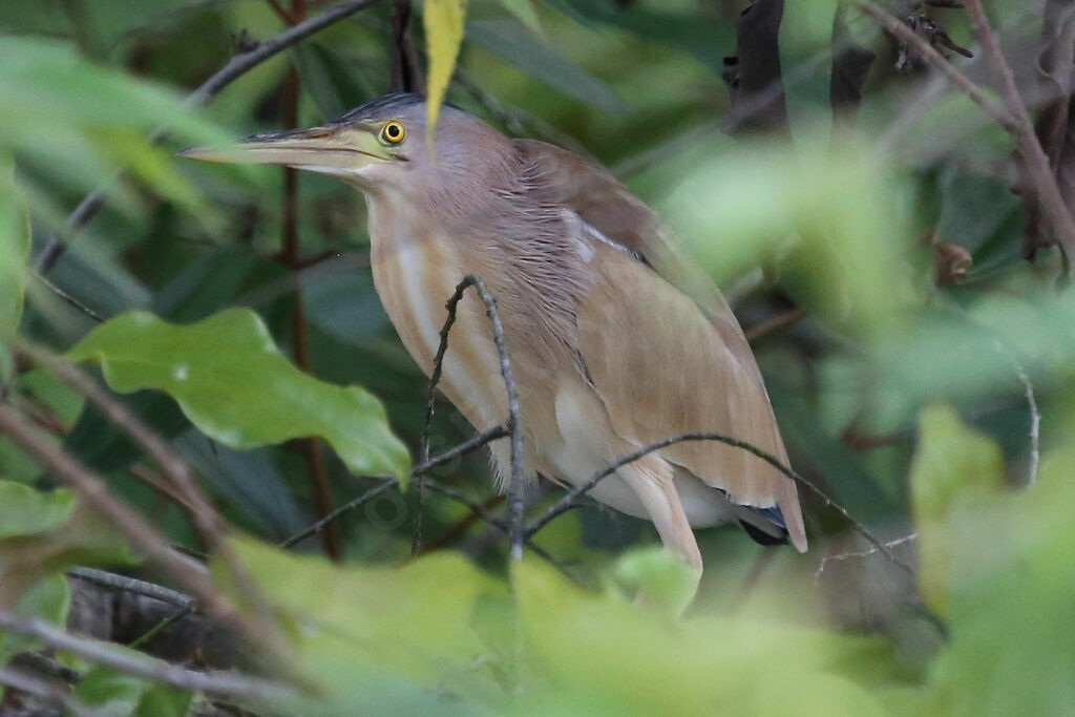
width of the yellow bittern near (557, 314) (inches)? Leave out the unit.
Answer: 3.1
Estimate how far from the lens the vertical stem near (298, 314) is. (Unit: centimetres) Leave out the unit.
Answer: 62.7
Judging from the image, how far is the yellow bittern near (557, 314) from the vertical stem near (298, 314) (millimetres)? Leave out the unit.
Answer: 85
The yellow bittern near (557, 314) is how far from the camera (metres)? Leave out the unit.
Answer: 0.593
